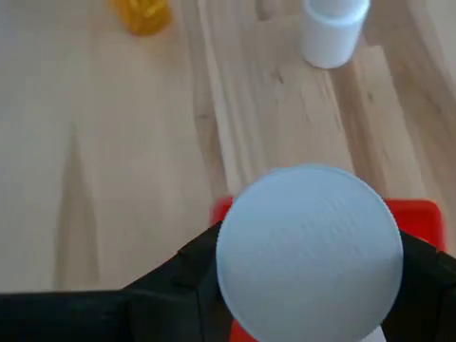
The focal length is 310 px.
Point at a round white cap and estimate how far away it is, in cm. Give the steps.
Location: (310, 246)
Endpoints: (217, 253), (402, 253)
Apparent size = 402 − 217 = 185 px
Physical size ≈ 4.5 cm
Distance from the camera = focal length × physical size / apparent size = 310 × 4.5 / 185 = 7.5 cm
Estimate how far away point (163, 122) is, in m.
0.22
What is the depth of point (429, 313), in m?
0.06
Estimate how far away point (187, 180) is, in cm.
21.3
